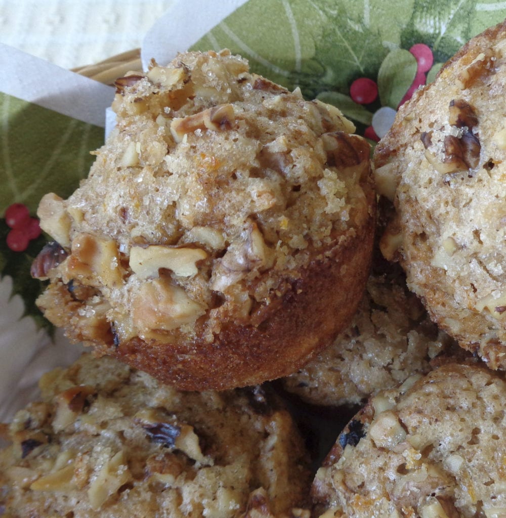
Does a 3 centimeters opening suffice to grasp the muffin located at (x=211, y=229) across its width? Reply YES or NO. Answer: NO
how long is the thing, the chopped walnut piece located at (x=165, y=260)
[cm] Answer: 1.5 centimeters, roughly.
